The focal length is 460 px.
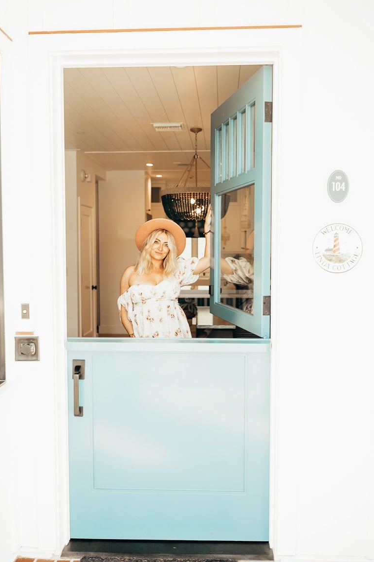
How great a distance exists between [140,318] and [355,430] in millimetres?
1447

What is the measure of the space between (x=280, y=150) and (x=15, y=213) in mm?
1183

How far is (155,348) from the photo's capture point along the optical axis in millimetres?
2142

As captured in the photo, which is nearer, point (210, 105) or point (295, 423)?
point (295, 423)

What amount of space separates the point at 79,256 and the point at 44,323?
173 inches

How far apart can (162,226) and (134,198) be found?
448 cm

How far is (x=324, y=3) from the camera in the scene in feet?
6.19

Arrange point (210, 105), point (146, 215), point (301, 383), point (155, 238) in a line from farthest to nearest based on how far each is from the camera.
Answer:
point (146, 215) > point (210, 105) > point (155, 238) > point (301, 383)

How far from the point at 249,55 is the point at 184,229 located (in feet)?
11.1

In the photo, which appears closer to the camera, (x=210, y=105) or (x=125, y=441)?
(x=125, y=441)

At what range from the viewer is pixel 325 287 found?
6.51 ft

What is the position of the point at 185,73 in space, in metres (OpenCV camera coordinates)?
(-0.01, -1.46, 3.20)

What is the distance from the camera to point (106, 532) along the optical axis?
217cm

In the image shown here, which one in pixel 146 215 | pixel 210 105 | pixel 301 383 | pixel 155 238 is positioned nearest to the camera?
pixel 301 383

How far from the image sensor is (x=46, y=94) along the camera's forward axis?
6.43ft

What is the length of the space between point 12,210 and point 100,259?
214 inches

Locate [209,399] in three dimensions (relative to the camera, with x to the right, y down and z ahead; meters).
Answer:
(0.11, 0.56, 2.15)

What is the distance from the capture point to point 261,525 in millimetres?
2137

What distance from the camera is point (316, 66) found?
1905mm

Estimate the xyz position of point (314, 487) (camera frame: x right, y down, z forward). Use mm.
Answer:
(564, 917, 2024)

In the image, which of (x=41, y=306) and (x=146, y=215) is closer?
(x=41, y=306)

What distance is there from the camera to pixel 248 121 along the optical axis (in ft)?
7.35

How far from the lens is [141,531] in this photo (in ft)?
7.11
